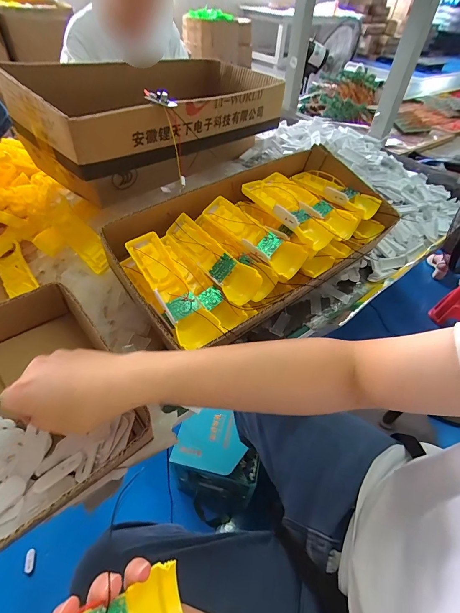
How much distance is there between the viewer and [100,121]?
1.179 feet

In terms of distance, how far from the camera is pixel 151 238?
0.398m

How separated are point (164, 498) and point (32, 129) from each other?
2.889ft

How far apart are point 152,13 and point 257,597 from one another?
149.6 cm

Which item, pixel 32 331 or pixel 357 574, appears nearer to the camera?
pixel 357 574

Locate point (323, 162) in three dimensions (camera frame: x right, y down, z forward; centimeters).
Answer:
(17.3, -26.7, 56.7)

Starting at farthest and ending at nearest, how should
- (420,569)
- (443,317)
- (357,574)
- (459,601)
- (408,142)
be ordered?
(443,317) → (408,142) → (357,574) → (420,569) → (459,601)

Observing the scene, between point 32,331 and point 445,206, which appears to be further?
point 445,206

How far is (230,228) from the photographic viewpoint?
448mm

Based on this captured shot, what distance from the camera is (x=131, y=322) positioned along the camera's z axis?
1.439 ft

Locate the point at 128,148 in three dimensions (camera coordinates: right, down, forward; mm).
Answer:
(-133, -207, 401)

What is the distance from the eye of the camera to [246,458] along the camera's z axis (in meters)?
0.820

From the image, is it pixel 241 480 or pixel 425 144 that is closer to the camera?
pixel 241 480

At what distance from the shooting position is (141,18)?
1028 mm

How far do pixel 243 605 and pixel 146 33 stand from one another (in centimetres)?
155.2

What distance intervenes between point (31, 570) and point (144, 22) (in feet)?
5.636

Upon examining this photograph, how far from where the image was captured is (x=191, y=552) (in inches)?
16.77

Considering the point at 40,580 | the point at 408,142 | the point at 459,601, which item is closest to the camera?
the point at 459,601

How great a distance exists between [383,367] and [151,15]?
130.6cm

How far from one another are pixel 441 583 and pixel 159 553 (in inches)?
13.59

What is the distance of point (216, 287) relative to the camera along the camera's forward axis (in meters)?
0.410

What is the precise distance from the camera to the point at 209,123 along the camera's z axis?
47.7 cm

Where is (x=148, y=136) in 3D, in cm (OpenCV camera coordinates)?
(-11.1, -23.1, 41.6)
